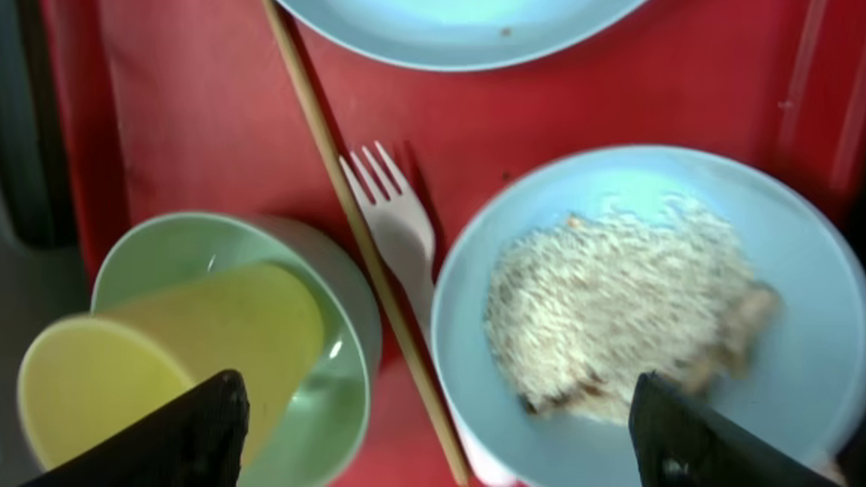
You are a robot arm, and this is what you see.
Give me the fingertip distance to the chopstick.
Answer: 12.0 cm
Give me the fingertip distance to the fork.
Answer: 11.2 cm
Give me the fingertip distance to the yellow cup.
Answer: 11.5 cm
